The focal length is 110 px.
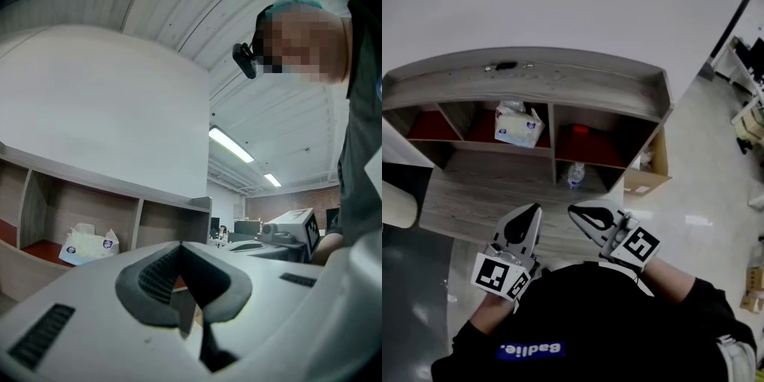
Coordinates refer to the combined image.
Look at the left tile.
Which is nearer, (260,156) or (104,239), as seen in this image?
(104,239)

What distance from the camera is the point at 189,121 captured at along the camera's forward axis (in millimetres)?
607

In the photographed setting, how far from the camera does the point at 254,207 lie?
508.3 cm

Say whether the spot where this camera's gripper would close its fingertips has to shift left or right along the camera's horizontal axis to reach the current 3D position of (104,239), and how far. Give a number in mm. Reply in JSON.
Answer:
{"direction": "left", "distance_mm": 222}

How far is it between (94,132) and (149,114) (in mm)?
269

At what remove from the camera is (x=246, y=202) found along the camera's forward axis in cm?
551.3

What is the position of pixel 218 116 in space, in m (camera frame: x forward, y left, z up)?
(1.707, -0.488, 1.281)

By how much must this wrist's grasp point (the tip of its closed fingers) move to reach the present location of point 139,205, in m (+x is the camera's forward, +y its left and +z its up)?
(0.160, 0.128, 0.014)

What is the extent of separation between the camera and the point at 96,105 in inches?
12.20

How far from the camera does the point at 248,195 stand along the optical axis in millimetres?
5404

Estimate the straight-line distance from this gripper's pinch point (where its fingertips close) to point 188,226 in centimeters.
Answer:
39.4

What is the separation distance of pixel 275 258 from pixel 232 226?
5.192 metres

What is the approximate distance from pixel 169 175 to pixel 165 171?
2.6 cm

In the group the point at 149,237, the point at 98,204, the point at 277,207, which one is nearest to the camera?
the point at 98,204

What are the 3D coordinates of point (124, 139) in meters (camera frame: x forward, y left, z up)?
(0.382, 0.262, 0.211)

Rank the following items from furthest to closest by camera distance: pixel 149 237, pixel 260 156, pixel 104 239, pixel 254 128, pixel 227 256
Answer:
1. pixel 260 156
2. pixel 254 128
3. pixel 149 237
4. pixel 104 239
5. pixel 227 256

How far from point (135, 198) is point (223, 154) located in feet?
9.324

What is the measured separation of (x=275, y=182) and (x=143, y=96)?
4081 mm

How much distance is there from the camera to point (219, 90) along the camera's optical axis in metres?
1.261

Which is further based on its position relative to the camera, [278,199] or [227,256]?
[278,199]

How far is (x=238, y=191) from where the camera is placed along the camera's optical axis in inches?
189.38

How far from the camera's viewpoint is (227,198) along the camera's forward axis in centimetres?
487.6

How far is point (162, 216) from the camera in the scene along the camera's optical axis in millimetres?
436

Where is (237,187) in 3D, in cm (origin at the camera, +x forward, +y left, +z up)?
(473.0, -198.5, 14.2)

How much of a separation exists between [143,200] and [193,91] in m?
0.889

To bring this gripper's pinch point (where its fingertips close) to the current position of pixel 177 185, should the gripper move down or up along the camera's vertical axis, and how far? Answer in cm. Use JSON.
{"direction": "up", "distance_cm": 7.7}

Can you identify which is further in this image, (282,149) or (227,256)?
(282,149)
